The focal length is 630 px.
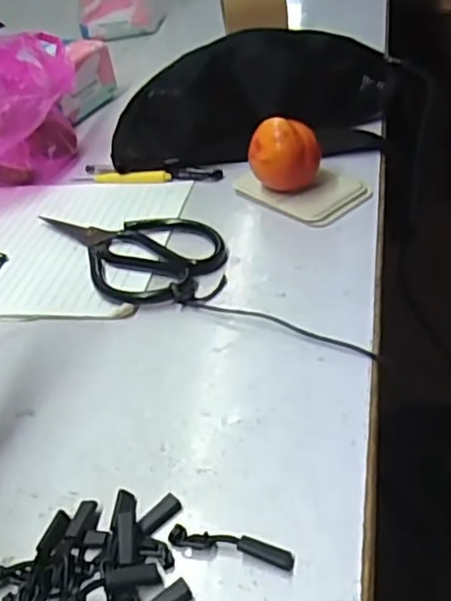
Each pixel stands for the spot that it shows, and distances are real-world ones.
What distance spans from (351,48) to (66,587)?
1.684ft

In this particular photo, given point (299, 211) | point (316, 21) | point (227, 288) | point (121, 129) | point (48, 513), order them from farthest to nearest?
point (316, 21)
point (121, 129)
point (299, 211)
point (227, 288)
point (48, 513)

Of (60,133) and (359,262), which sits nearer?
(359,262)

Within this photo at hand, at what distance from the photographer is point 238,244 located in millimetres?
487

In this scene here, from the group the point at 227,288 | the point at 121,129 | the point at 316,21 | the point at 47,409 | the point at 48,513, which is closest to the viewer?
the point at 48,513

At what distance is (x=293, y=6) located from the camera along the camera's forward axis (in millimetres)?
1257

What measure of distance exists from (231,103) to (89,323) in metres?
0.264

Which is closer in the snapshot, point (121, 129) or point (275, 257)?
point (275, 257)

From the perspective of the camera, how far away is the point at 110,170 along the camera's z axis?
0.599m

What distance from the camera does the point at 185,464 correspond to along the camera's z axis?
338 mm

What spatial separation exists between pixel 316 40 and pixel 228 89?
9.7cm

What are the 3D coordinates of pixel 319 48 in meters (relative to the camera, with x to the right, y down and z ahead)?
(0.087, -0.234, 0.577)

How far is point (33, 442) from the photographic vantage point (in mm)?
366

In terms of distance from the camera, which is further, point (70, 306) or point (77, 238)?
point (77, 238)

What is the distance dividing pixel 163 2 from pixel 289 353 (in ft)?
3.119

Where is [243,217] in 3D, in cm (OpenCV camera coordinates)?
(1.4, -6.9, 51.8)

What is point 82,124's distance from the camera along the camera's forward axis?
2.458ft

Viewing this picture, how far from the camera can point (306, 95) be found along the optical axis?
1.942 feet

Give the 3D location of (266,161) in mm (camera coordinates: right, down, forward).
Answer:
(32, -109, 488)

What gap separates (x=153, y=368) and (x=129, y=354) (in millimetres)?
22

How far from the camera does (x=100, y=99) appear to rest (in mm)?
749

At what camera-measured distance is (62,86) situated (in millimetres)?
592

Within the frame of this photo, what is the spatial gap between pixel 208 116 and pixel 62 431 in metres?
0.336
